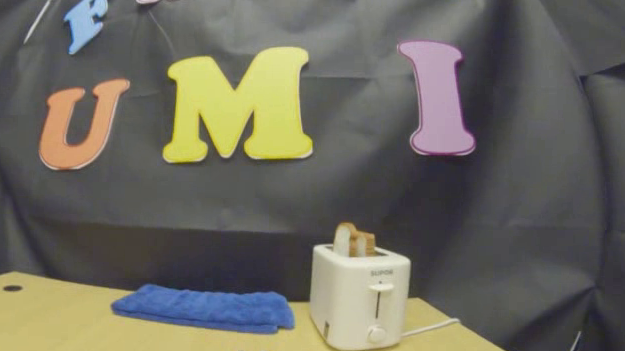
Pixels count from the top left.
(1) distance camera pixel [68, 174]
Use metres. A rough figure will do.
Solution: roughly 0.72 m
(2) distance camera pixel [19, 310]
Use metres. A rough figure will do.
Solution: roughly 0.42 m
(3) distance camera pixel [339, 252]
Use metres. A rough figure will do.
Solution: roughly 0.59 m
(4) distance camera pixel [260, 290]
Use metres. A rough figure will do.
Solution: roughly 0.71 m
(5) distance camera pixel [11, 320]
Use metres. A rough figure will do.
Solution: roughly 0.36 m
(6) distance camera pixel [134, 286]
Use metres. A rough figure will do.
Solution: roughly 0.70 m
